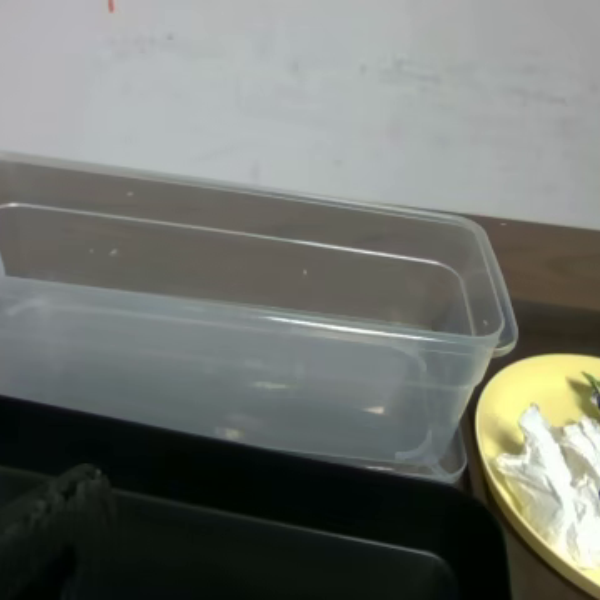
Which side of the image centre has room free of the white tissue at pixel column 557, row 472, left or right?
Left

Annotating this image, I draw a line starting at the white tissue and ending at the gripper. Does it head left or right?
Left

